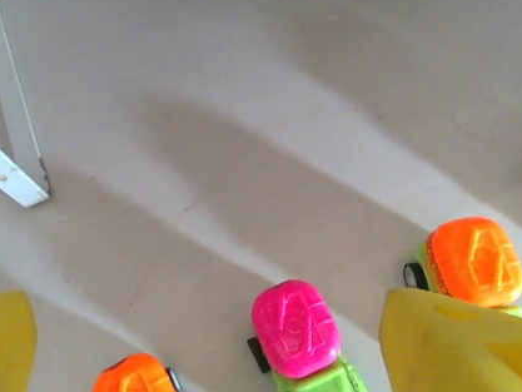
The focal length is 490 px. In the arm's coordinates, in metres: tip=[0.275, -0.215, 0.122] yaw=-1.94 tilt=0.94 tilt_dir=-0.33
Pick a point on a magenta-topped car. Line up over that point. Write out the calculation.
Magenta-topped car: pixel (305, 351)
Going straight down, the gripper lands at: (221, 356)
Offset right in the picture ~ 0.027 m
Offset up in the picture ~ -0.001 m
Picture right, in the arm's axes = (cos(yaw), sin(yaw)) = (cos(-1.94), sin(-1.94)) = (-0.361, -0.933)
Picture up, in the arm's axes = (-sin(yaw), cos(yaw)) = (0.933, -0.361)
Move = offset right * picture right + offset up * picture up = 0.027 * (-0.361, -0.933) + (-0.001) * (0.933, -0.361) = (-0.011, -0.025) m
Target = tip + move = (0.275, -0.215) + (-0.011, -0.025) = (0.264, -0.240) m
Distance to move = sqrt((-0.011)**2 + (-0.025)**2) = 0.027 m
Lined up before the move (within 0.02 m)? 0.027 >= 0.02, so no
